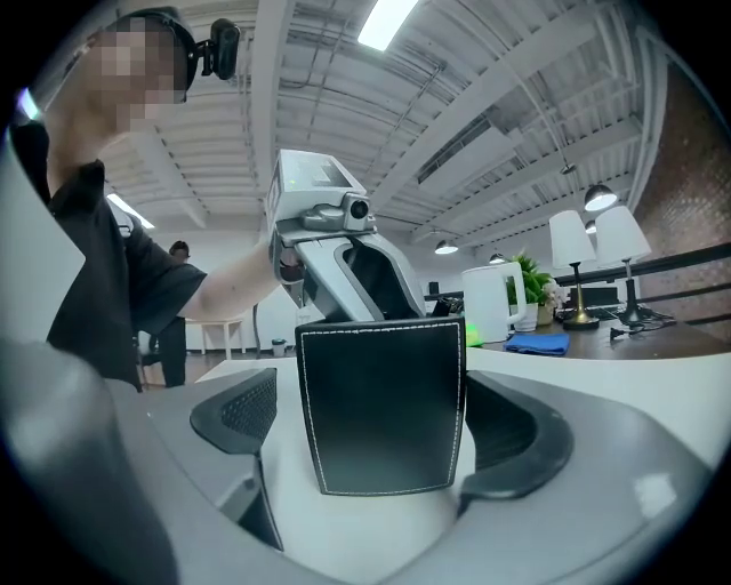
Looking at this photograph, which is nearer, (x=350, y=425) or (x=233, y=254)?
(x=350, y=425)

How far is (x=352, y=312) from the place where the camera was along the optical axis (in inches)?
3.56

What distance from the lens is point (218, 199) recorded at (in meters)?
2.159

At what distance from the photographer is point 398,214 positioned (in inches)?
135.83

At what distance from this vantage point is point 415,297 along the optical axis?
0.372ft

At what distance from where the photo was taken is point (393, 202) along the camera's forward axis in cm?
310.0

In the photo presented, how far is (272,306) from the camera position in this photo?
8.674 feet

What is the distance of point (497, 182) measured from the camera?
2.259 meters

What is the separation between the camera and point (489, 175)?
7.135 feet

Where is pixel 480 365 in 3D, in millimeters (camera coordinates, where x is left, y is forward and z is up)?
(-227, 295, -153)

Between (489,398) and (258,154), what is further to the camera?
(258,154)

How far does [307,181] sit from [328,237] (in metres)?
0.049

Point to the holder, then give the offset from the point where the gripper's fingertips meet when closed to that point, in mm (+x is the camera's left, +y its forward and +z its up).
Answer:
(382,399), offset (-14, -35, 2)

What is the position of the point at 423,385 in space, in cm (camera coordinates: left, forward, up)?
(-2.6, 7.1, -4.4)

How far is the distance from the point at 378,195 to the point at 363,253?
2805mm

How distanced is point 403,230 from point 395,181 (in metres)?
1.992

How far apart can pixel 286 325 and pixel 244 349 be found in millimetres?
804

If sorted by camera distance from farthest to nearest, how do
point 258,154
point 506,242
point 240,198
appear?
1. point 506,242
2. point 240,198
3. point 258,154
